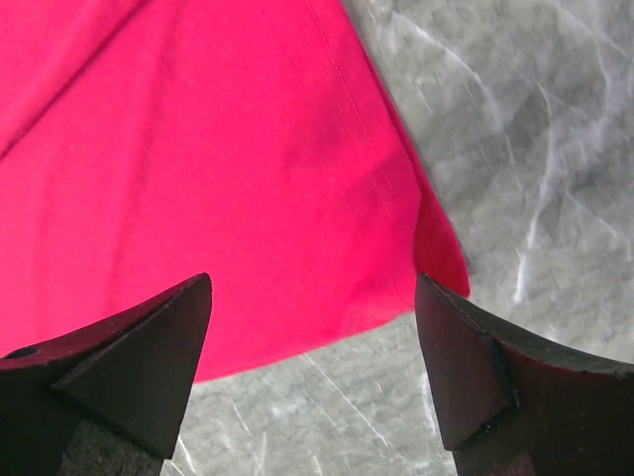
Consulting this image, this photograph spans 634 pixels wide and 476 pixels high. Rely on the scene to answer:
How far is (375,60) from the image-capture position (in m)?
0.166

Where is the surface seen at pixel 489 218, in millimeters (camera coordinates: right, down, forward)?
(74, -8, 175)

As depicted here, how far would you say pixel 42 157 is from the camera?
249 mm

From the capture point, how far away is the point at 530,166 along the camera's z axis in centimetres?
16.2

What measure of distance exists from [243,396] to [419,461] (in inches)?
4.96

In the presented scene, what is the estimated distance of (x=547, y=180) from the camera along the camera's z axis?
162 millimetres

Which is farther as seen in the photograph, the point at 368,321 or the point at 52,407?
the point at 368,321

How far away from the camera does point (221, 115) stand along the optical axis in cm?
19.7

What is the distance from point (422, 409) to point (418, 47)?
19.4cm

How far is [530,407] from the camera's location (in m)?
0.065

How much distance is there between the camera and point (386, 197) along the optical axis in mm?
186

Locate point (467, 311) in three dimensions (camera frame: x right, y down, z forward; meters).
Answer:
(0.038, 0.020, 0.104)

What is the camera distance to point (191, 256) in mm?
240

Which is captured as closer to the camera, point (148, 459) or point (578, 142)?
point (148, 459)

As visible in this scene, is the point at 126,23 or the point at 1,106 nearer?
the point at 126,23

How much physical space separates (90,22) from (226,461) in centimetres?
31.9

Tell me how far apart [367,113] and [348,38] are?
3.2cm

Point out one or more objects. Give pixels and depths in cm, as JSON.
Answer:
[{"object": "hem", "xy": [381, 166], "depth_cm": 18.1}]
